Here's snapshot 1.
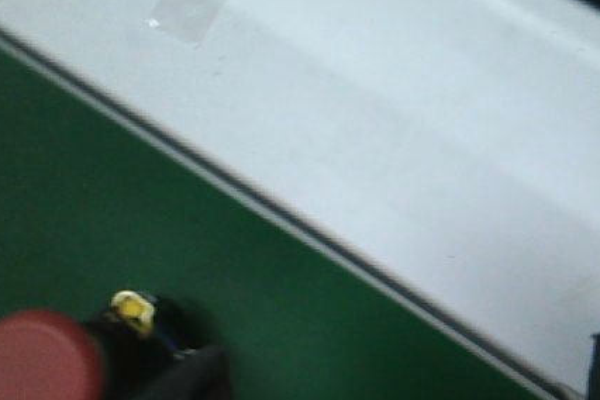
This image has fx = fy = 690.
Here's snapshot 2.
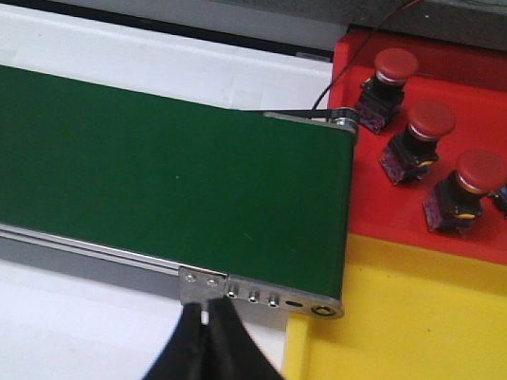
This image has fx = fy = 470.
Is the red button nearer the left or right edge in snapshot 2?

right

